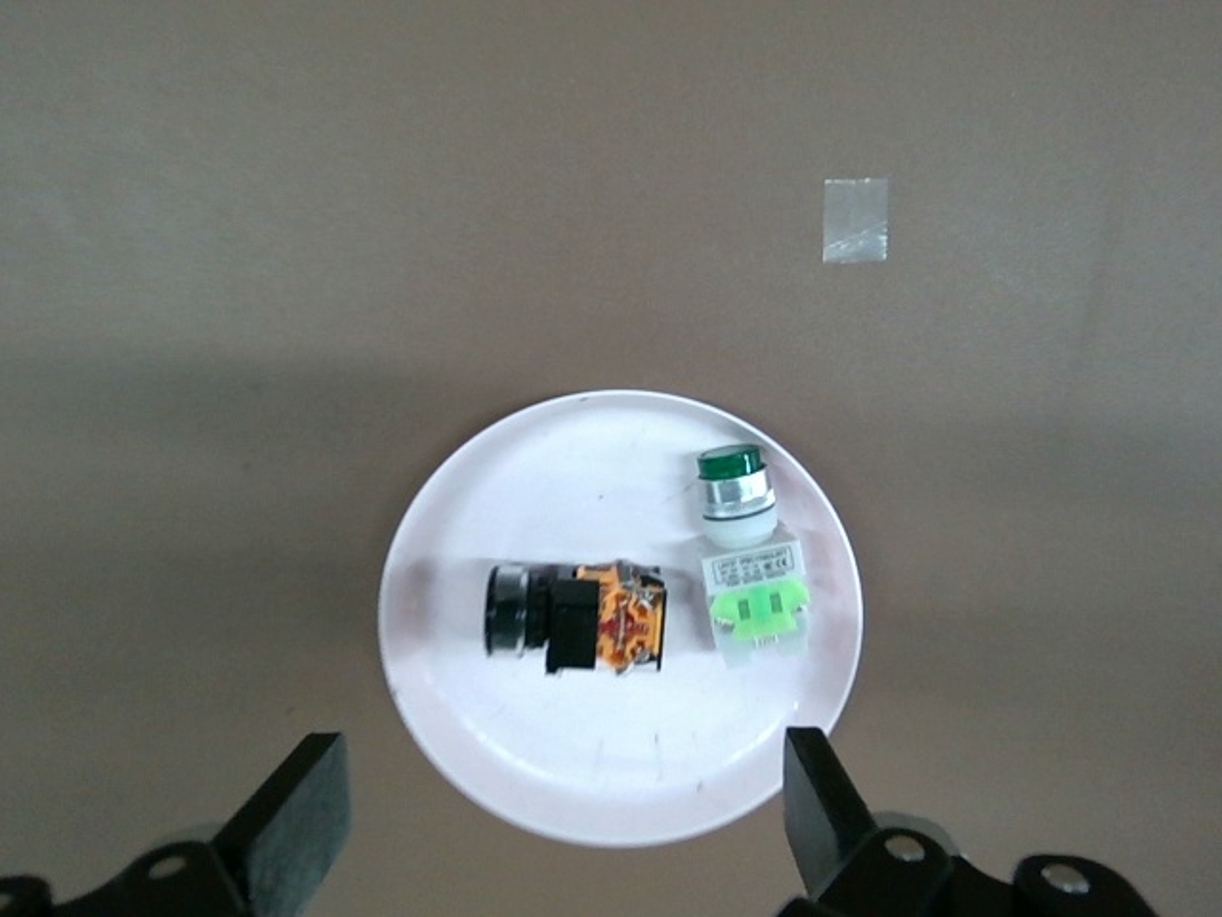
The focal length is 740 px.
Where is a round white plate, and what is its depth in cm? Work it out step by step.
Position in the image: (646, 755)
Edge pixels: (380, 618), (862, 618)
Size in the image = 862 − 380 = 482 px
Actual size ≈ 18.6 cm
Distance = focal length × actual size ÷ size in the image = 740 × 18.6 ÷ 482 = 28.6 cm
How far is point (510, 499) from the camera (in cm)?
29.1
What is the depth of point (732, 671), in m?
0.30
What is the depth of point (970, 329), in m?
0.28
